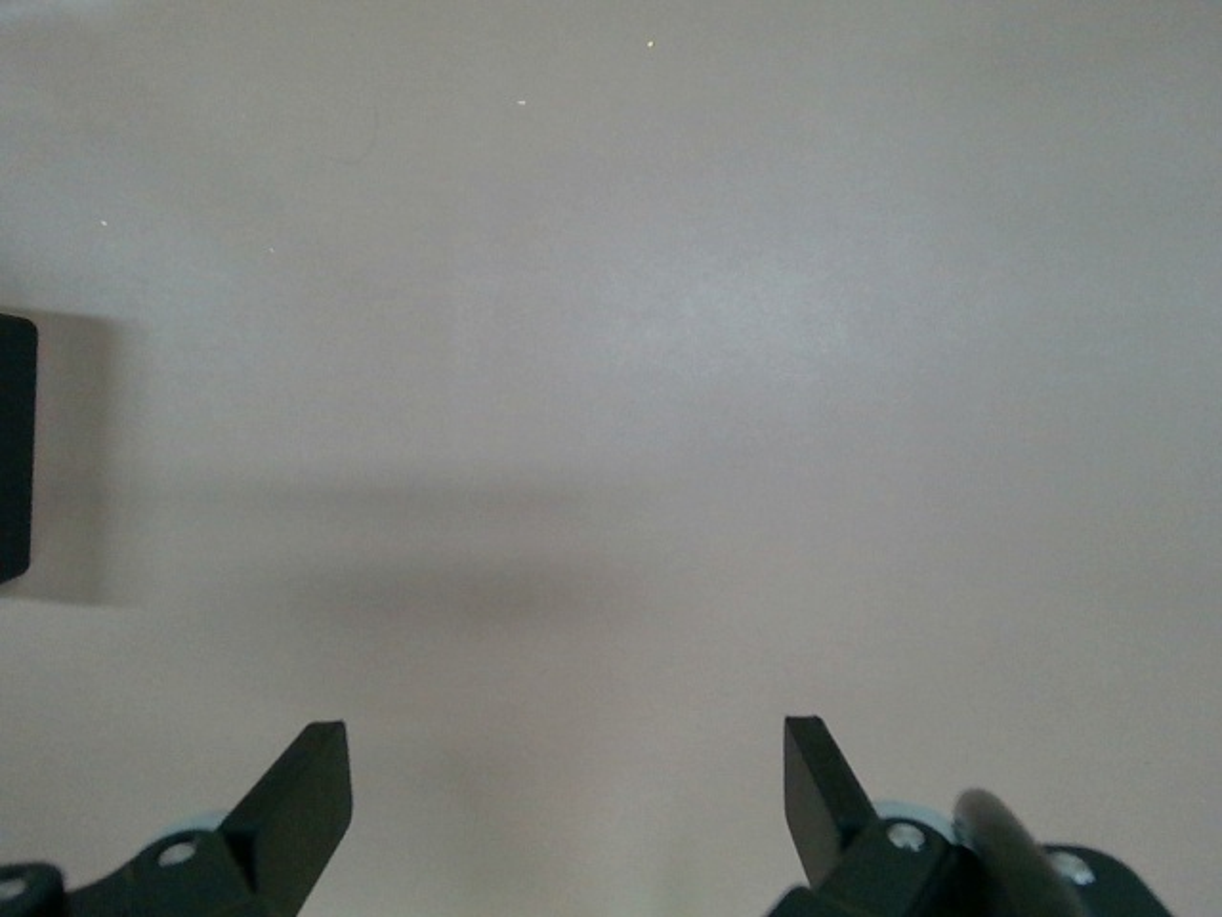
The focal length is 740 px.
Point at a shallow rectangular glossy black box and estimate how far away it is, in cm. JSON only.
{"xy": [20, 335], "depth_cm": 59.8}
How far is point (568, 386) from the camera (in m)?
0.625
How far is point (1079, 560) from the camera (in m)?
0.639
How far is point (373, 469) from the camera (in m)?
0.635
